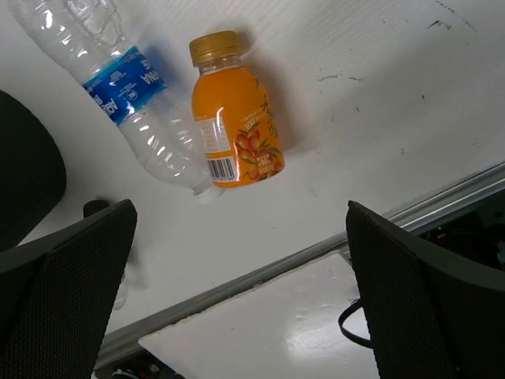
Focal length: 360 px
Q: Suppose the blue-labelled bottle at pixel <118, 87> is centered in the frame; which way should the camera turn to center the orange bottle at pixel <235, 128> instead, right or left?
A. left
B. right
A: B
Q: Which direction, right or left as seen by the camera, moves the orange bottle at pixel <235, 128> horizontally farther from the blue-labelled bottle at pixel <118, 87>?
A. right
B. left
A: A
